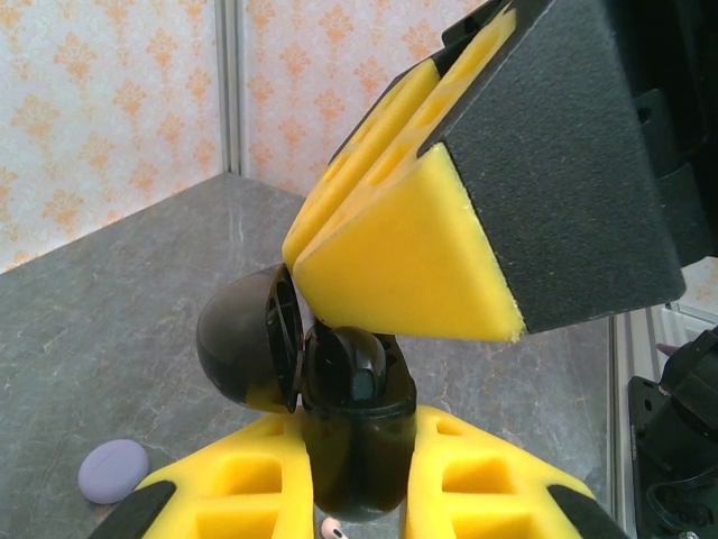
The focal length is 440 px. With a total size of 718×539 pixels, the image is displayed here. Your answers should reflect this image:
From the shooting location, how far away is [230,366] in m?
0.068

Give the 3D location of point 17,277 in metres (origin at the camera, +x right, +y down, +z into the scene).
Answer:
(-0.413, 0.009, 0.537)

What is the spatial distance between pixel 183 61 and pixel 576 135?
78.9 centimetres

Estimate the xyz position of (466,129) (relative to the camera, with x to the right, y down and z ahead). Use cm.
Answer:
(1.6, -2.0, 6.3)

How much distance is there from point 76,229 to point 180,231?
0.146 m

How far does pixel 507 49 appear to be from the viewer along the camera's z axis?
6.3cm

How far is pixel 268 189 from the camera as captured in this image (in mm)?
813

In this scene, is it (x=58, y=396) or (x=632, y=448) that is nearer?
(x=58, y=396)

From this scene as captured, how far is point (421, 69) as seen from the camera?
0.347ft

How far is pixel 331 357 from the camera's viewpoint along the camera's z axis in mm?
73

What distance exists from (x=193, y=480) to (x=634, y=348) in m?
0.635

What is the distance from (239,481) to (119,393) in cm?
41.6

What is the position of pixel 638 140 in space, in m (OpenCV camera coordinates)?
(0.044, -0.020, 0.067)

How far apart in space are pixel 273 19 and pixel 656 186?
0.792 metres

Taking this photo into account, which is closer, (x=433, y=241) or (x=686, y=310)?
(x=433, y=241)

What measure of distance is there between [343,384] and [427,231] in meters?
0.027

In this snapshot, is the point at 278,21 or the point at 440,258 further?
the point at 278,21

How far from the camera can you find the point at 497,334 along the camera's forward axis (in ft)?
0.240

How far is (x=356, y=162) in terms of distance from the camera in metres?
0.104

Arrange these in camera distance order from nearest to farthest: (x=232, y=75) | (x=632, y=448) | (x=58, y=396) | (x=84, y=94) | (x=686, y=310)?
(x=58, y=396), (x=632, y=448), (x=84, y=94), (x=686, y=310), (x=232, y=75)

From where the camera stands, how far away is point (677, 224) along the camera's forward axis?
8.1 centimetres

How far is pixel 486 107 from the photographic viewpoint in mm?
63

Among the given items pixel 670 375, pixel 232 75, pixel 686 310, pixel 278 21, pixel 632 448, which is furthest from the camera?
pixel 232 75
